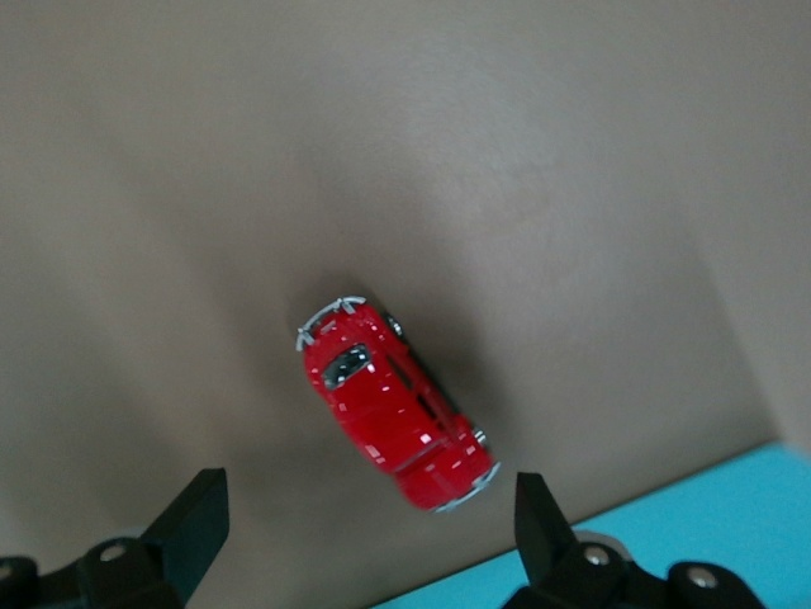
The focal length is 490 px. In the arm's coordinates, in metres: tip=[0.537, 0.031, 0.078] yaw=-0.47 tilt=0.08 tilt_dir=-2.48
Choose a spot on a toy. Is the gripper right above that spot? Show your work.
Toy: pixel (392, 405)
Where the gripper would land: (386, 423)
Offset right in the image ≈ 0.003 m
Offset up in the image ≈ 0.008 m
Image right, in the arm's axes = (cos(yaw), sin(yaw)) = (cos(-0.47), sin(-0.47)) = (0.892, -0.453)
Image up, in the arm's axes = (-sin(yaw), cos(yaw)) = (0.453, 0.892)
Move = offset right × image right + offset up × image up = 0.003 × (0.892, -0.453) + 0.008 × (0.453, 0.892) = (0.006, 0.006) m
New position = tip + move = (0.537, 0.031) + (0.006, 0.006) = (0.543, 0.037) m
Distance to move = √(0.006² + 0.006²) = 0.008 m
Lined up (within 0.02 m)? 0.008 < 0.02, so yes
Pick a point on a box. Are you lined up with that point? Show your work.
Box: pixel (735, 508)
Where the gripper would land: (386, 423)
Offset right in the image ≈ 0.176 m
Offset up in the image ≈ -0.059 m
Image right, in the arm's axes = (cos(yaw), sin(yaw)) = (cos(-0.47), sin(-0.47)) = (0.892, -0.453)
Image up, in the arm's axes = (-sin(yaw), cos(yaw)) = (0.453, 0.892)
Move = offset right × image right + offset up × image up = 0.176 × (0.892, -0.453) + (-0.059) × (0.453, 0.892) = (0.130, -0.132) m
New position = tip + move = (0.537, 0.031) + (0.130, -0.132) = (0.667, -0.101) m
Distance to move = √(0.130² + (-0.132)²) = 0.185 m
Lined up (within 0.02 m)? 0.185 ≥ 0.02, so no
